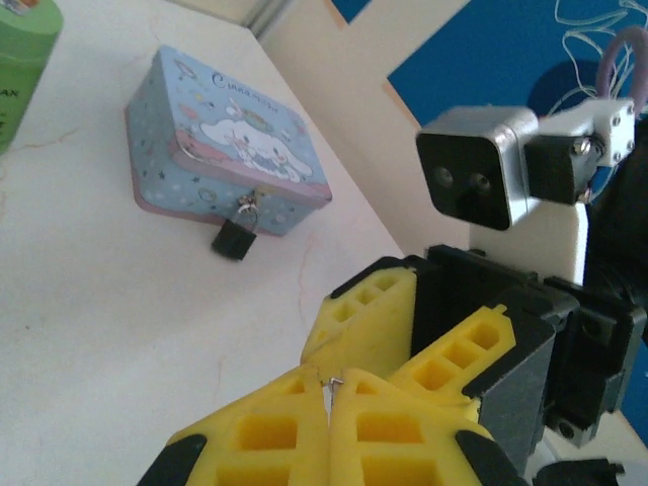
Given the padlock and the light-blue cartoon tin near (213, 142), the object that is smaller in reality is the padlock.
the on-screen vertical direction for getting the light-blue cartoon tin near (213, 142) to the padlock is down
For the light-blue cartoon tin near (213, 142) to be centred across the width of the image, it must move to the right.
